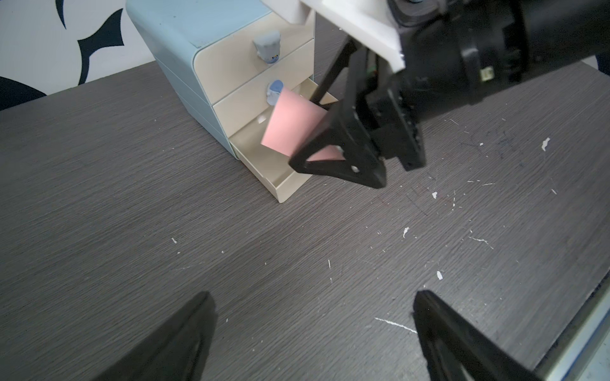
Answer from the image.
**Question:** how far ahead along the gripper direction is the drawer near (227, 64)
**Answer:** Roughly 183 mm.

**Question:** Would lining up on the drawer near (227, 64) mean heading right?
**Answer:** no

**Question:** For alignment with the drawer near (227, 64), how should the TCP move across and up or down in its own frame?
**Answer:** Left by 84 mm; up by 91 mm.

